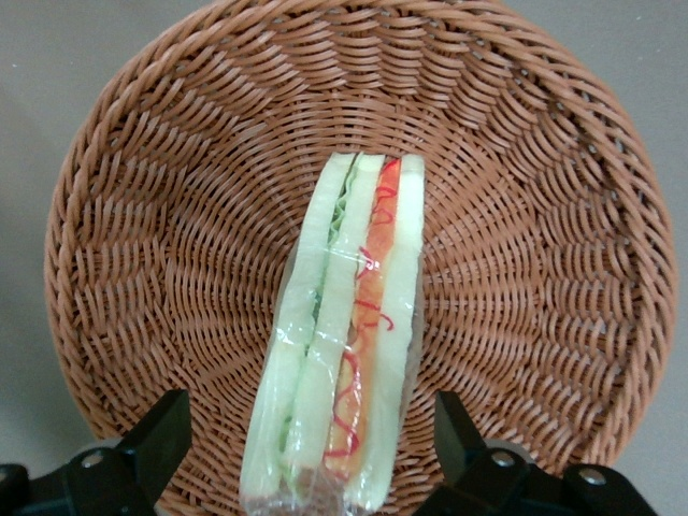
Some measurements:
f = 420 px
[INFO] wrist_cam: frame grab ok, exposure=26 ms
**Next: the wrapped sandwich located at <339, 333> or point <443, 284>, which is closer to the camera?**
The wrapped sandwich located at <339, 333>

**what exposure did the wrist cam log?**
The logged exposure was 26 ms.

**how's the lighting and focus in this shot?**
Evenly lit, slightly soft focus

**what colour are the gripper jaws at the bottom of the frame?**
The gripper jaws are black.

**From the camera, how far is the round brown wicker basket located at <161, 215>?**
Around 23.4 cm

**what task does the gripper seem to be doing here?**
Picking or placing a wrapped sandwich

**Guess how far point <455, 181> is from the lens.**
Around 22.1 cm

**Please estimate how far point <442, 272> lies from the round brown wicker basket located at <161, 215>.**
Around 16.0 cm

